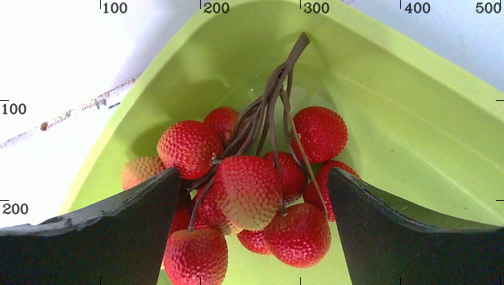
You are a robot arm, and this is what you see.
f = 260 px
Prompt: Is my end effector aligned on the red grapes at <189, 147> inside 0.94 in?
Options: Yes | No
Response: No

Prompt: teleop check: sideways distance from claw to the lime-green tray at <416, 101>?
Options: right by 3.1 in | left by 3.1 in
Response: right by 3.1 in

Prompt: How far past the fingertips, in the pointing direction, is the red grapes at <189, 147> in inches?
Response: 0.4 in.

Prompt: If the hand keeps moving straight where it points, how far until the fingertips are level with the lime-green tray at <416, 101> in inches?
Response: 0.5 in.

